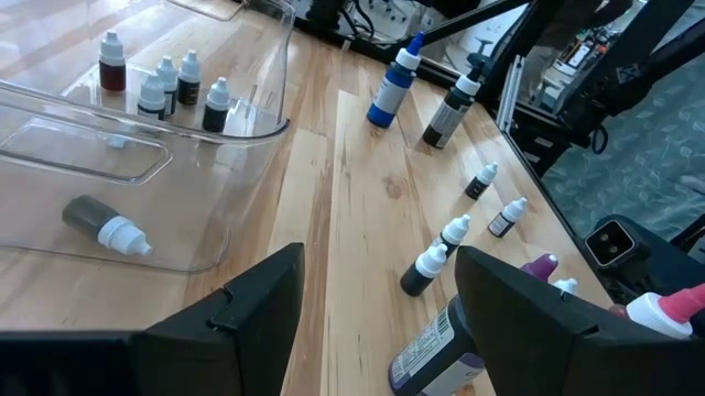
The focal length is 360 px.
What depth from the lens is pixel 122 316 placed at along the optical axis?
18.0 centimetres

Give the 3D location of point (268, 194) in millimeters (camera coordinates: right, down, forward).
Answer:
(-71, -6, 288)

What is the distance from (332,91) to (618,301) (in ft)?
1.374

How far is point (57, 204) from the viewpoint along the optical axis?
17.2 centimetres

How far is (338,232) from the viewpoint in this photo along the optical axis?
0.943 feet

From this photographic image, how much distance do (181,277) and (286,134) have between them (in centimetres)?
19.7

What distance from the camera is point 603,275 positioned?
39.6cm

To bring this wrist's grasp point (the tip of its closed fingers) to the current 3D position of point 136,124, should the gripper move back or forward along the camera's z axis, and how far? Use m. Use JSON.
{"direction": "forward", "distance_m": 0.028}

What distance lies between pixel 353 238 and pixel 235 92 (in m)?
0.220

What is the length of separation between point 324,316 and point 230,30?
1.503 ft

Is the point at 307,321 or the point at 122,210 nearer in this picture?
the point at 122,210

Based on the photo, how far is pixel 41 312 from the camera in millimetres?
167

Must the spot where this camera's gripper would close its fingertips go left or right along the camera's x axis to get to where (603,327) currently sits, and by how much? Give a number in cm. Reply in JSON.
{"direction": "right", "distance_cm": 3.2}

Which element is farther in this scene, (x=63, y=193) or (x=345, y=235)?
(x=345, y=235)

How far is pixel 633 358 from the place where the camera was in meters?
0.047

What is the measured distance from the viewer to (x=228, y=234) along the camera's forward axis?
0.244 meters

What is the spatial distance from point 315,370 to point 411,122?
1.293 ft

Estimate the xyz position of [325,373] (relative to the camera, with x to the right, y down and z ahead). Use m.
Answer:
(-0.017, 0.096, 0.198)

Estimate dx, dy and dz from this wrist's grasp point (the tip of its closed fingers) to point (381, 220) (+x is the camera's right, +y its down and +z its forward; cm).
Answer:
(1.3, -0.2, 21.2)

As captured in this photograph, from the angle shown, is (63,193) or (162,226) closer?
(63,193)

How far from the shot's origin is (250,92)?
40.1 centimetres

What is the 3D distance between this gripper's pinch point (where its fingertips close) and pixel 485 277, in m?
0.032

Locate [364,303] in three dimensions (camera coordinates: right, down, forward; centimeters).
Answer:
(0.6, 7.0, 24.5)

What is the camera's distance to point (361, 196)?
1.106 feet

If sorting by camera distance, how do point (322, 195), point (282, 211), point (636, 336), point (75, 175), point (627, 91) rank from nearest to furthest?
point (636, 336)
point (75, 175)
point (282, 211)
point (322, 195)
point (627, 91)

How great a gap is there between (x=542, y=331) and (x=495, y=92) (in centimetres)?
74.4

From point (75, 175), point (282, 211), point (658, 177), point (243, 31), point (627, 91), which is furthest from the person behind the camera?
point (658, 177)
